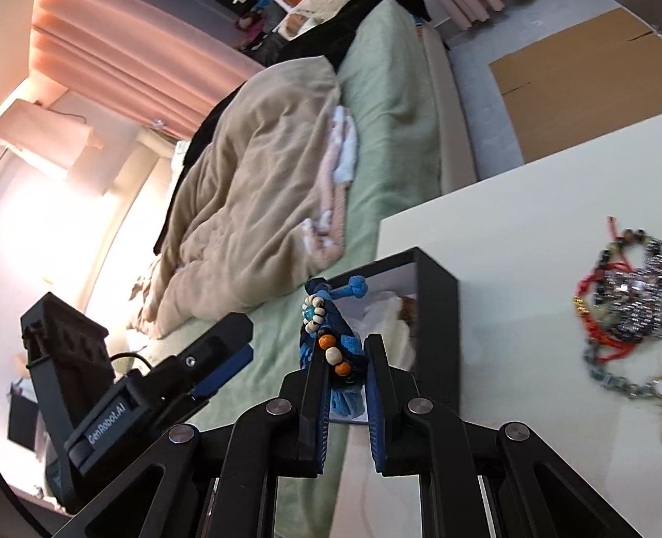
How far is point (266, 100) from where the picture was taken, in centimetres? I'd estimate 57.6 cm.
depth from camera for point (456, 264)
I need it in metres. That's 0.243 m.
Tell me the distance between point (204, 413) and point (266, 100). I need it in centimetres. Close to 62.0 cm.
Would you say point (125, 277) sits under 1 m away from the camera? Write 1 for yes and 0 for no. 0
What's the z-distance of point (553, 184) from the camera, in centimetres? Somewhere near 19.3 cm.
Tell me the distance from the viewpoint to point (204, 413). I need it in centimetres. Somewhere near 50.7 cm.
